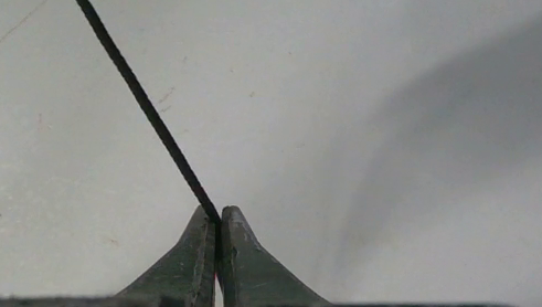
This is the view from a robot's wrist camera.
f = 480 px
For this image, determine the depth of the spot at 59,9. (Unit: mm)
206 mm.
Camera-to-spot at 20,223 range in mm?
224 mm.
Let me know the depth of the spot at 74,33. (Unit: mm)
208 mm.
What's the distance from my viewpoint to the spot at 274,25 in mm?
205 mm.
